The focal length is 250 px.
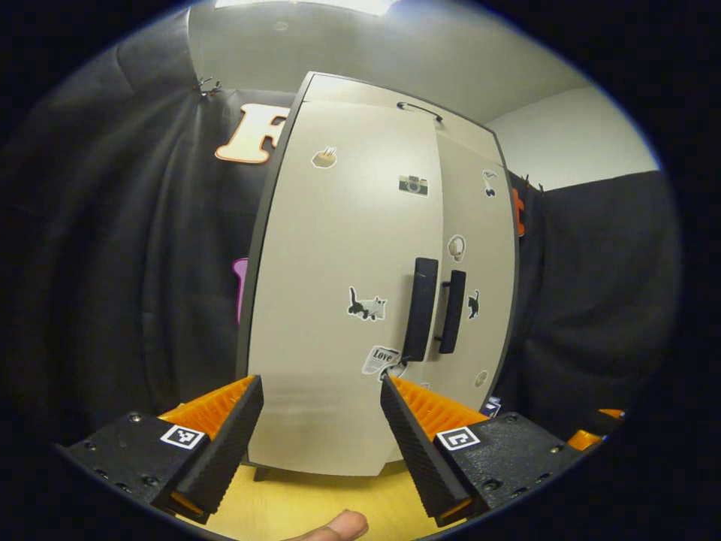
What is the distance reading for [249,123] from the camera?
2.060 feet

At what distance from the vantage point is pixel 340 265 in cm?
29.9

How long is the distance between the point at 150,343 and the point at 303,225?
0.62 metres

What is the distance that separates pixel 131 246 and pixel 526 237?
1.42m

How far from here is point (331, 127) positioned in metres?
0.33

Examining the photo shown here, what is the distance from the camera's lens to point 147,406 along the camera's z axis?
0.40 metres

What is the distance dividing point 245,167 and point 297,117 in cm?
38.2

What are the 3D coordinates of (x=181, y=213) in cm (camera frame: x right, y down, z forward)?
(-52.2, -19.9, 54.8)

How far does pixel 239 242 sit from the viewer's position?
62.9 cm

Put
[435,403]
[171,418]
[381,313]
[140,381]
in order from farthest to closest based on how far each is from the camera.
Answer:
[140,381]
[381,313]
[435,403]
[171,418]

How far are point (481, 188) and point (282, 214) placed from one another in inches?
15.84

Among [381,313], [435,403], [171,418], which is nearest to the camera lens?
[171,418]

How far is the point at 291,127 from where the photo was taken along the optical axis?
335mm

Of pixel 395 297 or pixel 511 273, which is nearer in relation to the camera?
pixel 395 297

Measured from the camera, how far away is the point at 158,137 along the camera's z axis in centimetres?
42.1

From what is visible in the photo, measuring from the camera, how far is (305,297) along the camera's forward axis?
29.2 centimetres

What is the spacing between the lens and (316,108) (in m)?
0.34

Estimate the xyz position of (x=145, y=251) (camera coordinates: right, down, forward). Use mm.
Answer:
(-597, -68, 472)

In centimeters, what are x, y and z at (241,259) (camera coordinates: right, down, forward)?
(-34.1, -3.8, 63.0)

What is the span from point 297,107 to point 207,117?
0.56m

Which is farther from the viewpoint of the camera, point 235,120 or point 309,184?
point 235,120

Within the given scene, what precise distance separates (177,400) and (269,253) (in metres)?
0.72

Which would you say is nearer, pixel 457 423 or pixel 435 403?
pixel 457 423
